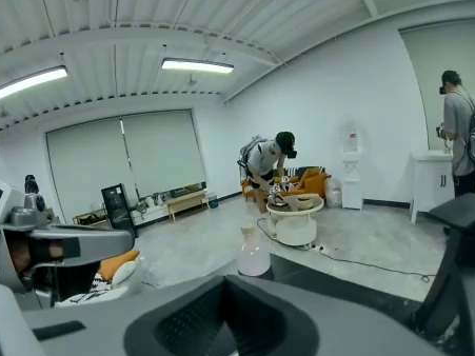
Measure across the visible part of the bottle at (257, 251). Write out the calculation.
True span ≈ 6.3 cm
Edge pixels: (239, 251), (269, 251)
Span in the image = 269 - 239 = 30 px
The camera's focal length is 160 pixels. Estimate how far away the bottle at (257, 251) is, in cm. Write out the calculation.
Depth = focal length · true span / span in the image = 160 · 6.3 / 30 = 33.6 cm
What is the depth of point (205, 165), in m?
3.777
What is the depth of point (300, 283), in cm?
25.6
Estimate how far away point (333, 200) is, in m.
2.198
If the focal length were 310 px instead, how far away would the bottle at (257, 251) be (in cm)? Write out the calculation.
Depth = focal length · true span / span in the image = 310 · 6.3 / 30 = 65.1 cm
